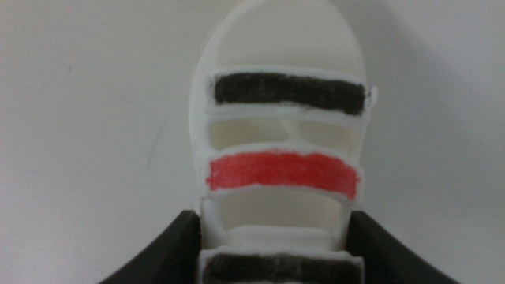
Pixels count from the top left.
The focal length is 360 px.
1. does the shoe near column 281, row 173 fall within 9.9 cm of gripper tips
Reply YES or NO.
YES
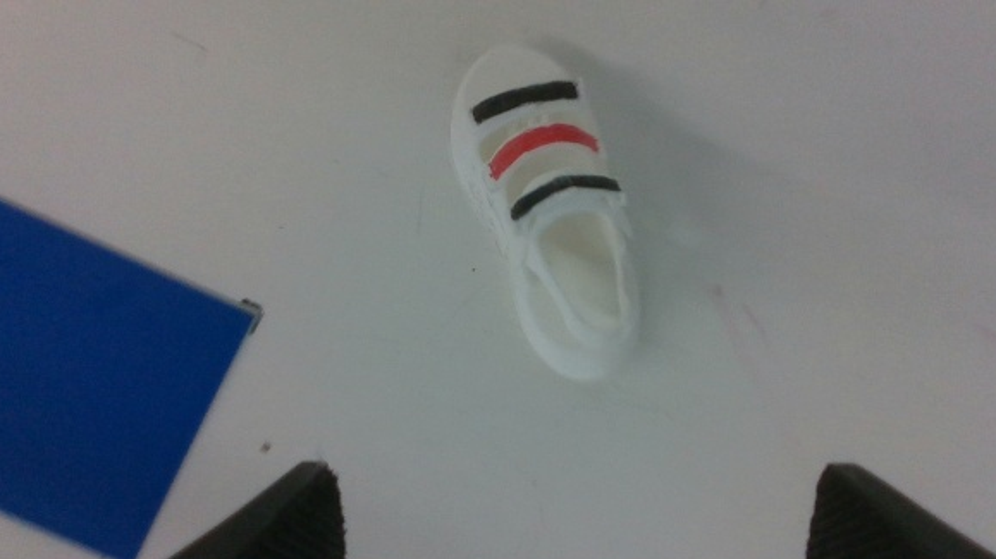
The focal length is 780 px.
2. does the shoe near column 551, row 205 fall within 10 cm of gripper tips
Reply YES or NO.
NO
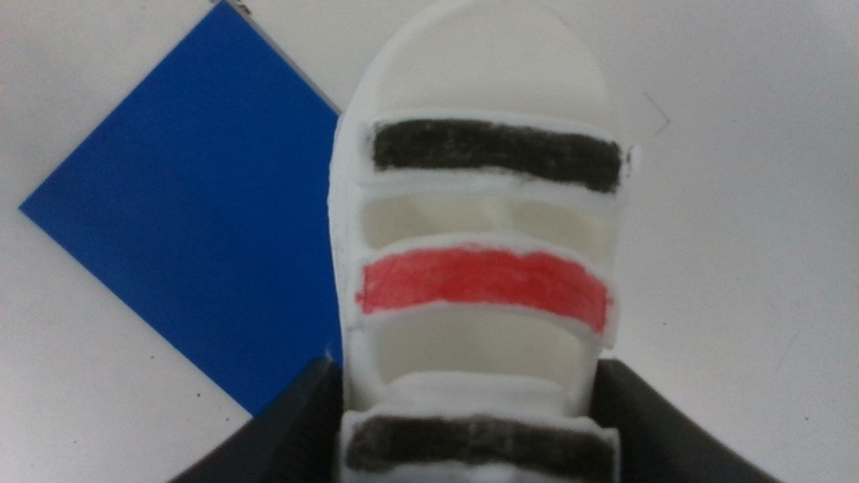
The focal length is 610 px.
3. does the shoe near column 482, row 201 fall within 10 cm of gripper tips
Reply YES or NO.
YES
